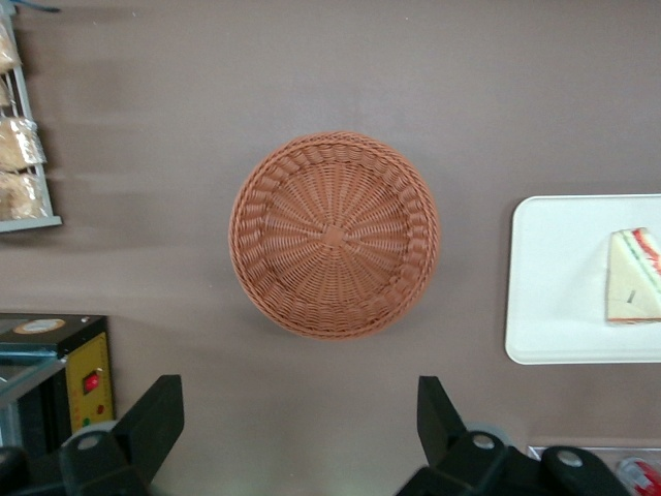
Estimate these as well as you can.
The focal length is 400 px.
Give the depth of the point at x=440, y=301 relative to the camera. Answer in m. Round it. 0.63 m
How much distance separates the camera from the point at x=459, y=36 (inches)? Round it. 22 in
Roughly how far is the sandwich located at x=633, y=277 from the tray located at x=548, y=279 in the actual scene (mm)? 130 mm
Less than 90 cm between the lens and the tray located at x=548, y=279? Yes
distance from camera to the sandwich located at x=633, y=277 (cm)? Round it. 61 cm
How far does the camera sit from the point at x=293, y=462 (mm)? 683 mm
